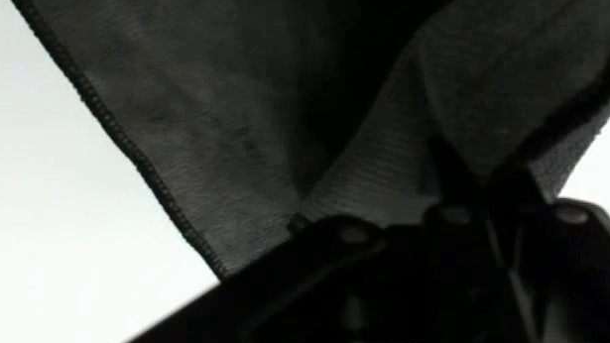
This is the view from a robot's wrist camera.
the depth at the spot at (8, 23)? Answer in a sentence.
Answer:
From where the picture was taken, the spot at (8, 23) is about 24.6 cm away.
Report the depth value at the spot at (436, 206). Answer in a sentence.
Answer:
The distance from the camera to the spot at (436, 206) is 13.1 cm.
ok so the spot at (80, 59) and the spot at (310, 287), which one is further away from the camera in this shot
Answer in a sentence.
Answer:
Between the spot at (80, 59) and the spot at (310, 287), the greater distance from the camera belongs to the spot at (80, 59).
Please tell me the depth of the spot at (37, 19) as seen from the camera. Answer in a sentence.
Answer:
The estimated depth of the spot at (37, 19) from the camera is 23.4 cm.
Please give distance of the spot at (37, 19) from the spot at (160, 293). Answer in a sentence.
Answer:
Taking depth into account, the spot at (37, 19) and the spot at (160, 293) are 12.6 cm apart.
The spot at (429, 129) closer than 8 cm to the lens? Write 1 for yes and 0 for no.
Answer:
0
Depth estimate for the spot at (160, 293), please. Answer in a sentence.
Answer:
The range from the camera to the spot at (160, 293) is 30.8 cm.
how far is the spot at (8, 23) from the spot at (80, 59) in real life
Answer in a sentence.
Answer:
Measured point to point, the spot at (80, 59) and the spot at (8, 23) are 3.1 cm apart.
